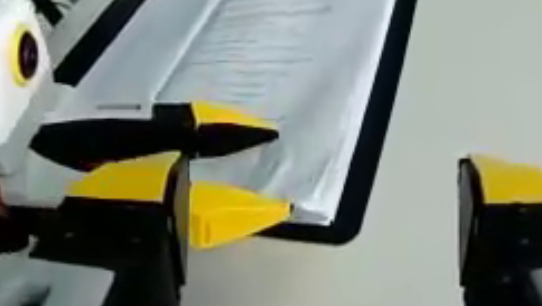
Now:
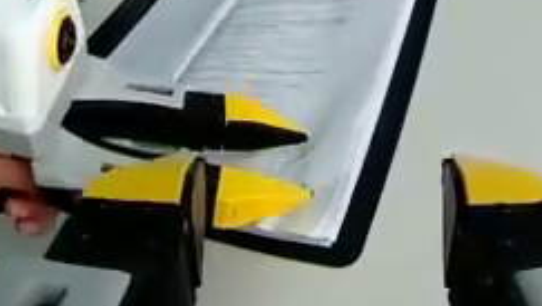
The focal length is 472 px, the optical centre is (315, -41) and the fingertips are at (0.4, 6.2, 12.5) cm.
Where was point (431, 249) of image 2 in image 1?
[446, 240]
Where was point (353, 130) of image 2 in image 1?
[345, 111]
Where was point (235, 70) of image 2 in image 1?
[225, 62]
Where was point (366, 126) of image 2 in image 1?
[358, 106]
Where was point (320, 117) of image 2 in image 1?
[307, 103]
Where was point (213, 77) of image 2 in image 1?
[200, 72]
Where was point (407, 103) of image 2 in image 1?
[396, 84]
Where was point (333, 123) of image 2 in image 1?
[322, 107]
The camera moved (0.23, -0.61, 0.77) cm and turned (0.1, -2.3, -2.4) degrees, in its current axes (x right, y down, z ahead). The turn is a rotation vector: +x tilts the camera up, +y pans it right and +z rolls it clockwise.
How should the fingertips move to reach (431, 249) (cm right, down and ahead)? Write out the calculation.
Same point in image 1: (446, 240)
Lens distortion: too large to triangulate
Estimated depth ≈ 16.7 cm
Right of the camera ≈ 4.9 cm
Down from the camera ≈ 12.2 cm
Offset = (right, down, depth) - fingertips = (4.9, 12.2, 16.7) - (0.4, 6.2, 12.5) = (4.5, 6.0, 4.2) cm
Is that point where the fingertips would close? no
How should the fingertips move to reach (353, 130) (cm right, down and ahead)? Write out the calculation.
Same point in image 1: (345, 111)
Lens distortion: too large to triangulate
Estimated depth ≈ 24.1 cm
Right of the camera ≈ 2.0 cm
Down from the camera ≈ 9.2 cm
Offset = (right, down, depth) - fingertips = (2.0, 9.2, 24.1) - (0.4, 6.2, 12.5) = (1.6, 3.0, 11.6) cm
Is that point where the fingertips would close? no
